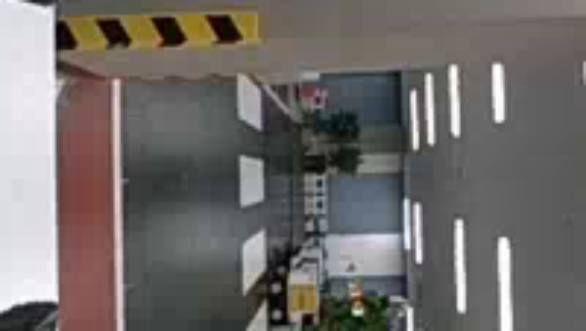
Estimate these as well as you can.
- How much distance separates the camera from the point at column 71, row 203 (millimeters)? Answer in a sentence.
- Along the camera's viewing axis, the point at column 71, row 203 is 2622 millimeters out.
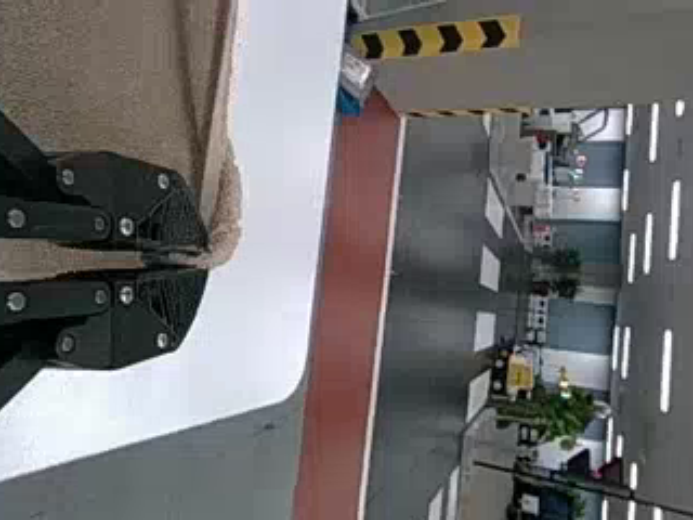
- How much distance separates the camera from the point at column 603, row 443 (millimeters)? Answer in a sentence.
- Along the camera's viewing axis, the point at column 603, row 443 is 12042 millimeters out.
